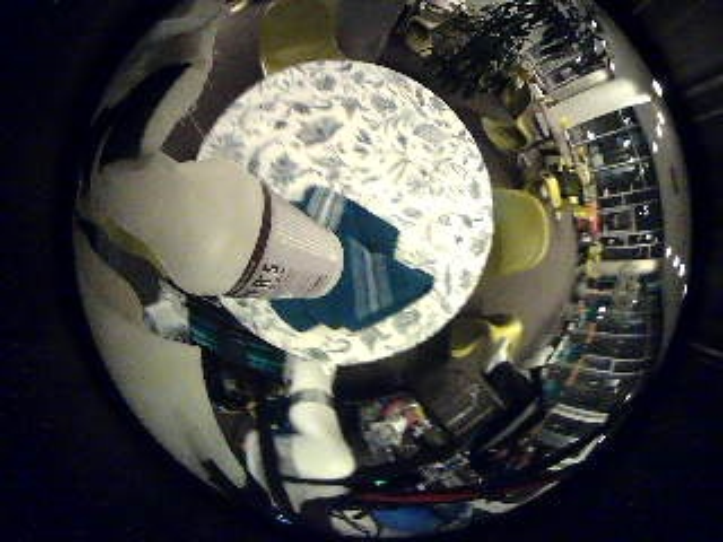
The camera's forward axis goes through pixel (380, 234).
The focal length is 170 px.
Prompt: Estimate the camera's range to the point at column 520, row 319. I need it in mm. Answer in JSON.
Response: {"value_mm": 1810}

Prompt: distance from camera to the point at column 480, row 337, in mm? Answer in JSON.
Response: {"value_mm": 1318}

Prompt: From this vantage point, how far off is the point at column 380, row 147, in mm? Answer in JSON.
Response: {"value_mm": 436}

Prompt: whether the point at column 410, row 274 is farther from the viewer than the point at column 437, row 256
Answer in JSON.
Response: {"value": false}

